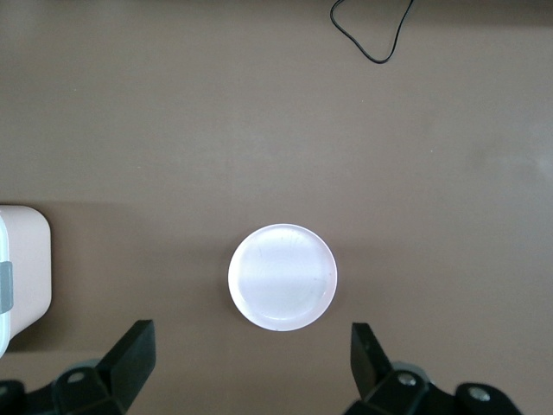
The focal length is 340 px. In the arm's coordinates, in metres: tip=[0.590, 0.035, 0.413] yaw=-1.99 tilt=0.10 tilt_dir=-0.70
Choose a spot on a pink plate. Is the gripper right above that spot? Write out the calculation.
Pink plate: at (282, 277)
Spot straight below the gripper: (263, 238)
Error right in the picture ≈ 0.031 m
Error up in the picture ≈ -0.068 m
Picture right, in the arm's axes = (cos(yaw), sin(yaw)) = (cos(-1.99), sin(-1.99)) = (-0.407, -0.913)
Picture up, in the arm's axes = (-sin(yaw), cos(yaw)) = (0.913, -0.407)
Move = error right × picture right + error up × picture up = 0.031 × (-0.407, -0.913) + (-0.068) × (0.913, -0.407) = (-0.075, -0.001) m
Goal = tip + move = (0.590, 0.035) + (-0.075, -0.001) = (0.515, 0.034) m
Length of the move = √((-0.075)² + (-0.001)²) = 0.075 m
Lined up (within 0.02 m)? 0.075 ≥ 0.02, so no
